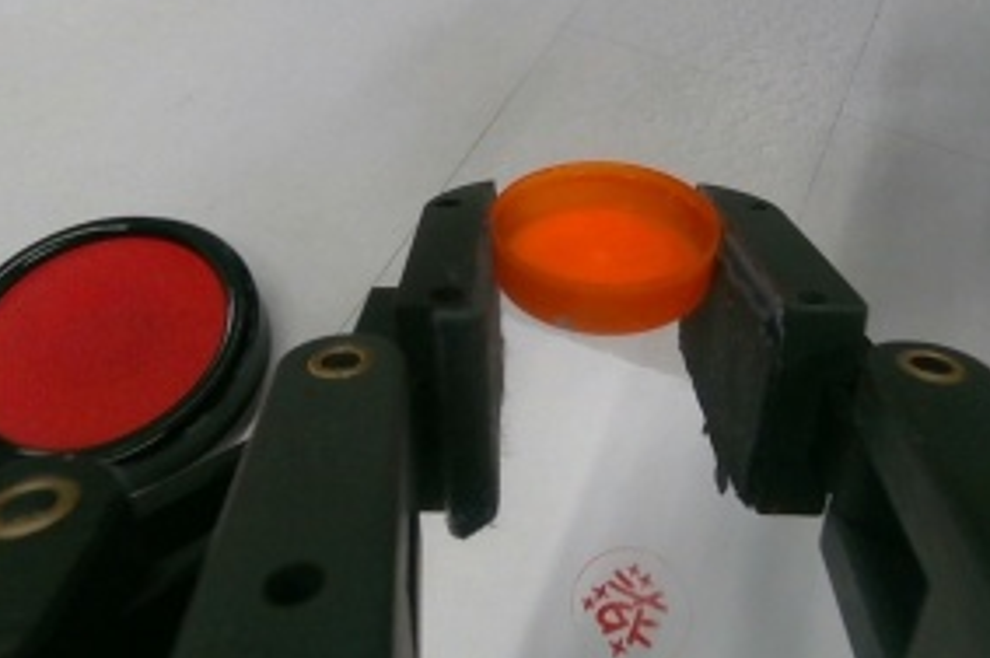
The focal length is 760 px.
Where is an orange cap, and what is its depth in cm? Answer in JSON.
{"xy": [606, 246], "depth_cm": 8.4}
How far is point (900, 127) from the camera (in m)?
0.23
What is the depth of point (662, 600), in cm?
15.2
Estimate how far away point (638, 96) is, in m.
0.23
